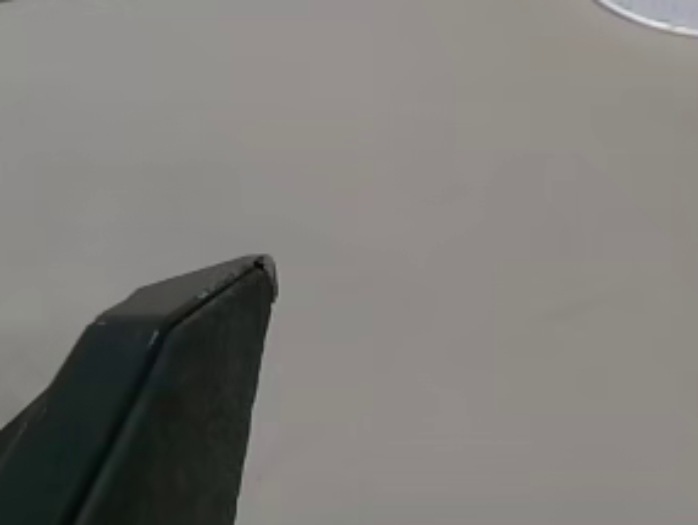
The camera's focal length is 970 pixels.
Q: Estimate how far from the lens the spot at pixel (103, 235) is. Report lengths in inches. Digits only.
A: 9.0
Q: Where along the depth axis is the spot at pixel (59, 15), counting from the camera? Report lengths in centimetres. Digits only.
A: 29.9
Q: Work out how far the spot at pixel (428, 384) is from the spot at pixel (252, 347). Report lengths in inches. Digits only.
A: 4.1
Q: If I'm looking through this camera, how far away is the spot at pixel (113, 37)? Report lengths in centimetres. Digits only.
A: 29.2
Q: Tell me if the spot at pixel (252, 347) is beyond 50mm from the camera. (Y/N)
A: Y.
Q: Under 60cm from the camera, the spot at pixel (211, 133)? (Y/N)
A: Y.
